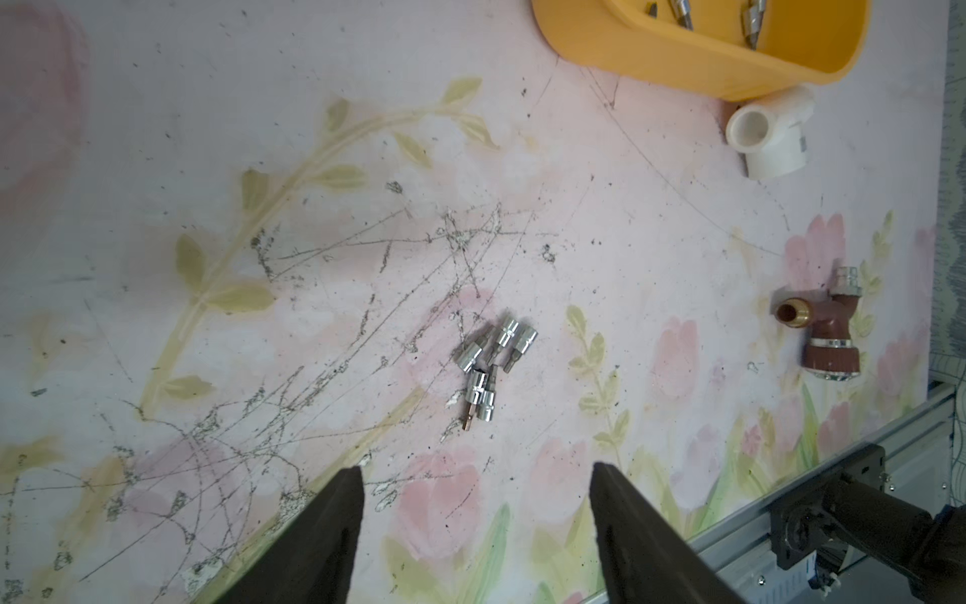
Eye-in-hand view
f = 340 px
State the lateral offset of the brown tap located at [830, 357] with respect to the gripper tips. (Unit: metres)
right 0.341

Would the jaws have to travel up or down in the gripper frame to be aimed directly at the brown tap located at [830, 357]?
down

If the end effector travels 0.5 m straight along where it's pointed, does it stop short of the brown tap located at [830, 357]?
no

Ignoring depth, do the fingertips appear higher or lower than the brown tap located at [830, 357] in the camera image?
lower

